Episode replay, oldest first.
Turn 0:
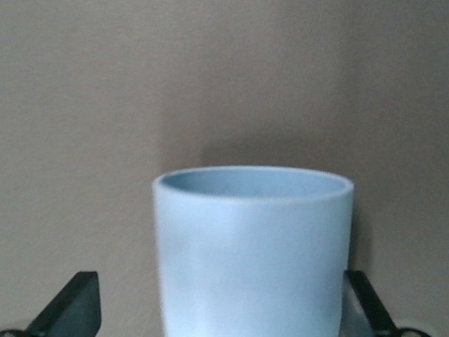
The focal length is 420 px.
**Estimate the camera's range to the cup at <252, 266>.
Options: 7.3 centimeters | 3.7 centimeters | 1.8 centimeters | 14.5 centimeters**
14.5 centimeters

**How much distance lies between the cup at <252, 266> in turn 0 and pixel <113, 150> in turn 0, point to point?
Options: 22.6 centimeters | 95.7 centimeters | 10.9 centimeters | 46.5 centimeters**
10.9 centimeters

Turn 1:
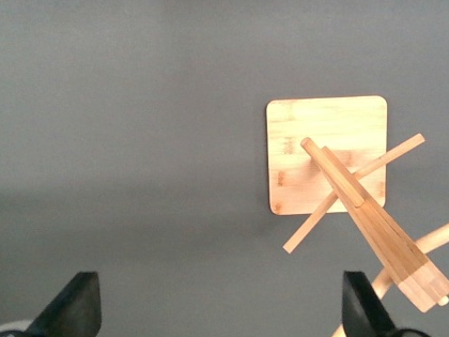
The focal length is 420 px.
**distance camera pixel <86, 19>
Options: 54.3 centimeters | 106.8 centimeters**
54.3 centimeters

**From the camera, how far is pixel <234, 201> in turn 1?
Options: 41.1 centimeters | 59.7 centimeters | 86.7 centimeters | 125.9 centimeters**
59.7 centimeters

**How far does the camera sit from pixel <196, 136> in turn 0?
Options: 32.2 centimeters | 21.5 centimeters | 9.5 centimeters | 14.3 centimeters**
21.5 centimeters

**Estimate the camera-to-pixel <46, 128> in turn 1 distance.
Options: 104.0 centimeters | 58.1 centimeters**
58.1 centimeters

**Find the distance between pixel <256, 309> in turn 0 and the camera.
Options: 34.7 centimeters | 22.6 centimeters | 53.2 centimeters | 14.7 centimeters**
14.7 centimeters

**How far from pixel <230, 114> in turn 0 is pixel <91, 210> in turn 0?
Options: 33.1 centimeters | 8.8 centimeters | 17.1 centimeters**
8.8 centimeters

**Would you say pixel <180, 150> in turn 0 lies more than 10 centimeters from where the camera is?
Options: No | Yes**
Yes

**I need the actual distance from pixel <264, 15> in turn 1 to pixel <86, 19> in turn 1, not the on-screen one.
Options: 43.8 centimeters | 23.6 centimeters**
23.6 centimeters

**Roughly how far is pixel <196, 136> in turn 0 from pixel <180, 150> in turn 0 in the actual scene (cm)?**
1.1 centimeters

